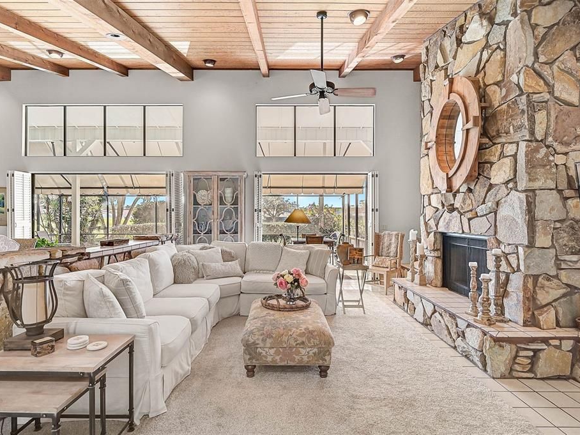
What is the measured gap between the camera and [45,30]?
16.3 feet

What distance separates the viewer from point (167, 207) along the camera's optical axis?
21.9 ft

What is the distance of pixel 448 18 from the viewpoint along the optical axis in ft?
15.2

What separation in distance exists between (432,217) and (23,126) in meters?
7.53

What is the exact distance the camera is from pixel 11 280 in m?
2.28

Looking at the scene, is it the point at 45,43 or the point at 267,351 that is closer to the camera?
the point at 267,351

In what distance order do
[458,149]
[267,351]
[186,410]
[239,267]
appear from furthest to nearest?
[239,267] > [458,149] > [267,351] > [186,410]

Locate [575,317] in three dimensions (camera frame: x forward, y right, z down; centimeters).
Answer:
(326, 253, 88)

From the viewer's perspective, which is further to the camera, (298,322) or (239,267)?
(239,267)

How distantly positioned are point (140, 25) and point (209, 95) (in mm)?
2158

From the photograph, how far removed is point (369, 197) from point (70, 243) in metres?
6.44

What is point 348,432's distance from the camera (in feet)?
7.28

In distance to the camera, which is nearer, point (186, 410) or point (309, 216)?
point (186, 410)

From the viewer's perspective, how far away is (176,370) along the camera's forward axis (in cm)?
278

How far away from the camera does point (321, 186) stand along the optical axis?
989cm

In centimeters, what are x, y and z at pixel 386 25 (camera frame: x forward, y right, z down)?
(439, 116, -232)

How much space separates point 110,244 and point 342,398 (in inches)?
122

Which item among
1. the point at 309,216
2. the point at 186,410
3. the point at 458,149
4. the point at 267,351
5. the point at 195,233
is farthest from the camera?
the point at 309,216

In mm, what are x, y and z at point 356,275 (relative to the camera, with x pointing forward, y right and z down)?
(7565, 1374, 1211)

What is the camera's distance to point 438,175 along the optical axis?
15.0 ft

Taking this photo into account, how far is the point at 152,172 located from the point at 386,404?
5883mm

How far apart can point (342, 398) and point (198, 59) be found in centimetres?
583

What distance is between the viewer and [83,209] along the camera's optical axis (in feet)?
30.6
